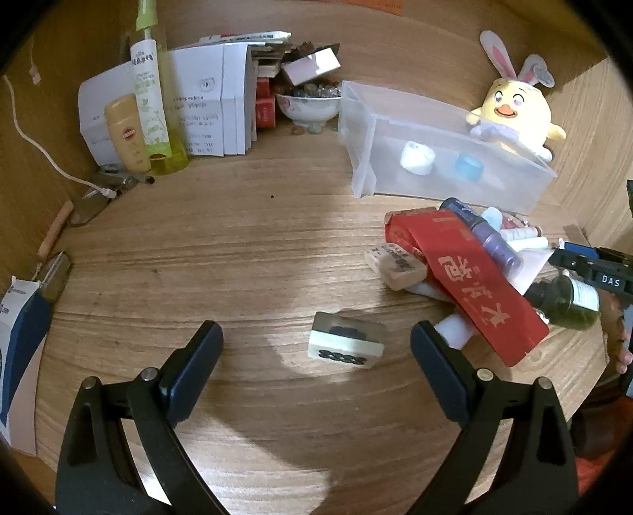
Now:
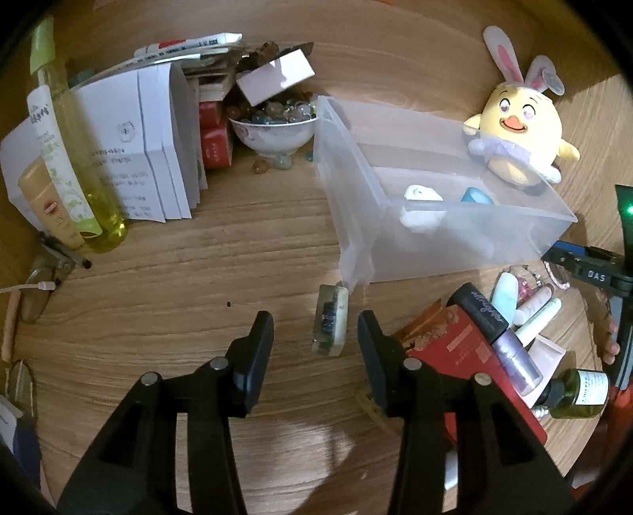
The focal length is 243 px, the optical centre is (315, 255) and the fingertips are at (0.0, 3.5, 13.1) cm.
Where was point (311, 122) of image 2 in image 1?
[337, 99]
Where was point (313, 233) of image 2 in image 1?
[335, 166]
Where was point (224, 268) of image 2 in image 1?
[269, 179]
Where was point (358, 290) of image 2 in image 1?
[366, 196]
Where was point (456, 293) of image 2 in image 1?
[444, 202]
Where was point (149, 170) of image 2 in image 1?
[220, 113]
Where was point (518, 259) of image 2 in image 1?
[506, 208]
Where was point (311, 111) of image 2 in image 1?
[338, 92]
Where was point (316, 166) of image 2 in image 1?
[340, 132]
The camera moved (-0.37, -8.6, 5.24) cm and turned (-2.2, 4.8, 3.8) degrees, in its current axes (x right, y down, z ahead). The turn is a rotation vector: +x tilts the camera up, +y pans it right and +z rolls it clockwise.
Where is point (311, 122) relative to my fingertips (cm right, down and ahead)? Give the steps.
Match in image 1: (337, 99)
Lens distortion: too large to triangulate
Estimated depth ≈ 20.9 cm
Right of the camera ≈ -0.4 cm
Down from the camera ≈ -12.8 cm
From the fingertips = (right, down, depth) − fingertips = (-0.4, -12.8, 20.9) − (0.0, 3.5, 13.1) = (-0.4, -16.3, 7.8) cm
Between the fingers? no
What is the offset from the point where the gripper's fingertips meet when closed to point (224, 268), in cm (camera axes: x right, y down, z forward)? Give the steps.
Match in image 1: (269, 179)
Lens distortion: small
Without the rotation = (269, 179) rotated by (2.2, -4.8, -3.8) degrees = (241, 171)
Shift in y = 171 − 268 = -97 px
Pixels from centre = 171 − 255 = -84 px
Depth = (focal length × move down − pixels from centre × move ahead) ÷ shift = (243 × (-8.6) − (-84) × 5.24) ÷ (-97) = (-2089.8 − (-440.16)) ÷ (-97) = -1649.64 ÷ (-97) = 17.0 cm
Right of the camera ≈ -6.7 cm
Down from the camera ≈ 1.0 cm
From the fingertips = (right, down, depth) − fingertips = (-6.7, 1.0, 17.0) − (0.0, 3.5, 13.1) = (-6.7, -2.5, 3.9) cm
Between the fingers? no
